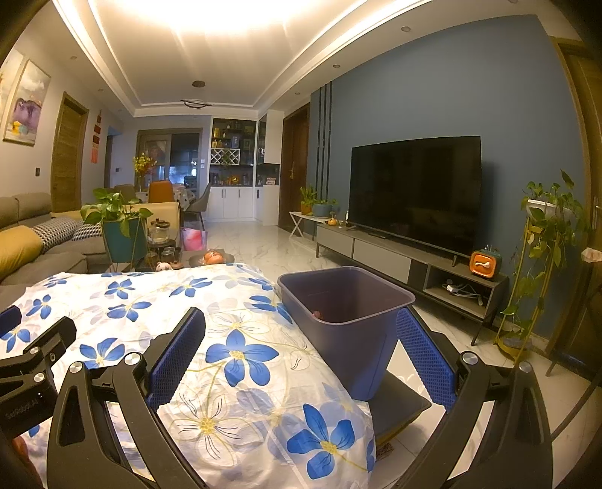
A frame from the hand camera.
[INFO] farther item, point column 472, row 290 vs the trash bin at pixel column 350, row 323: point column 472, row 290
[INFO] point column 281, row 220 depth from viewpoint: 4.65 metres
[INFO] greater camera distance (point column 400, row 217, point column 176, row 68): point column 176, row 68
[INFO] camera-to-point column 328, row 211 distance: 2.87 metres
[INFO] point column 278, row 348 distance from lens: 0.32 metres
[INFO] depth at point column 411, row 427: 0.57 metres
